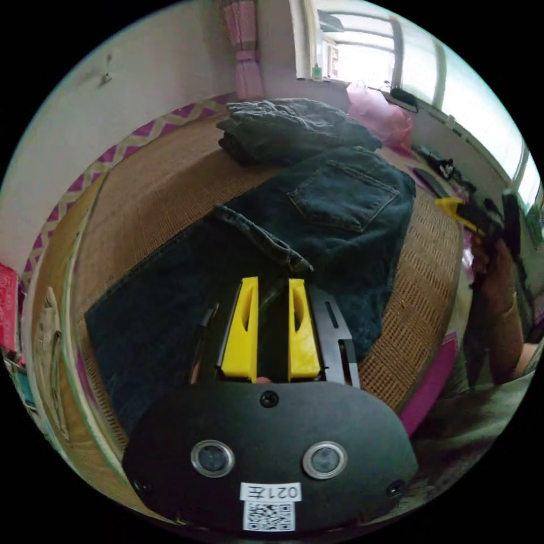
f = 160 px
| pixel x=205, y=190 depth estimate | 32 cm. |
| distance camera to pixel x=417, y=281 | 20 cm. |
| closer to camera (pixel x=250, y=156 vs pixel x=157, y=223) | Pixel x=157, y=223. |
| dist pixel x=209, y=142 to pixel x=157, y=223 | 50 cm. |
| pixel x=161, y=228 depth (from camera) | 27 cm. |
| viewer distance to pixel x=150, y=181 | 39 cm. |
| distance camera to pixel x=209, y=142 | 50 cm. |
